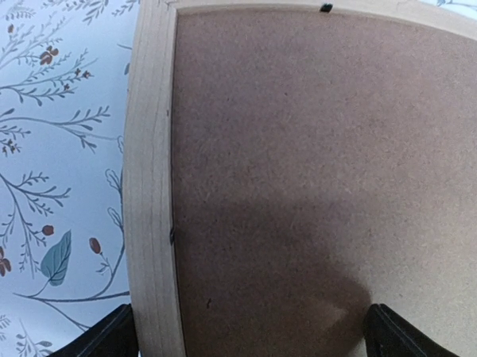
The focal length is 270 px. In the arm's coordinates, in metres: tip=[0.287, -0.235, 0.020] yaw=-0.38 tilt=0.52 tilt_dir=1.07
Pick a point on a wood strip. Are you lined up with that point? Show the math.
Wood strip: at (147, 192)
Where the gripper would land: (251, 314)
Offset right in the image ≈ -0.041 m
Offset up in the image ≈ 0.051 m
Image right, in the arm's axes = (cos(yaw), sin(yaw)) = (cos(-0.38), sin(-0.38)) = (0.929, -0.371)
Image up, in the arm's axes = (-sin(yaw), cos(yaw)) = (0.371, 0.929)
Move = offset right × image right + offset up × image up = -0.041 × (0.929, -0.371) + 0.051 × (0.371, 0.929) = (-0.019, 0.063) m
New position = tip + move = (0.287, -0.235) + (-0.019, 0.063) = (0.268, -0.172) m
Length of the move = √((-0.019)² + 0.063²) = 0.066 m
Lined up (within 0.02 m)? 0.066 ≥ 0.02, so no
